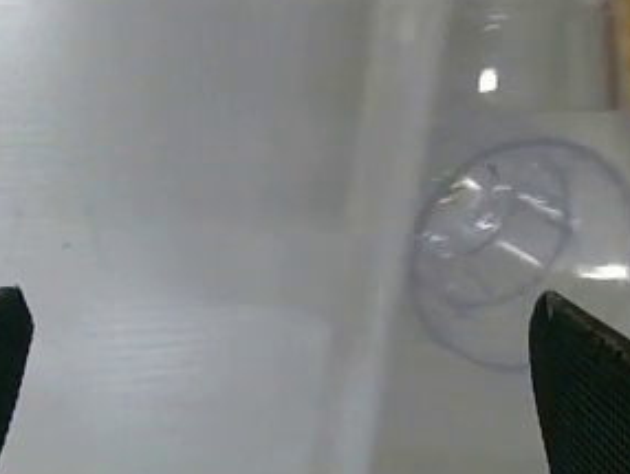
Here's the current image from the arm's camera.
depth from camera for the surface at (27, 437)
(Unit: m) Looks like 0.368 meters.
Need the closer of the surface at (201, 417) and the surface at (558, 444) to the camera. The surface at (558, 444) is closest.
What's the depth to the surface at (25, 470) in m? Depth: 0.373 meters.
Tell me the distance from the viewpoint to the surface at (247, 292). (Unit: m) The camera is 0.366 meters from the surface at (247, 292).
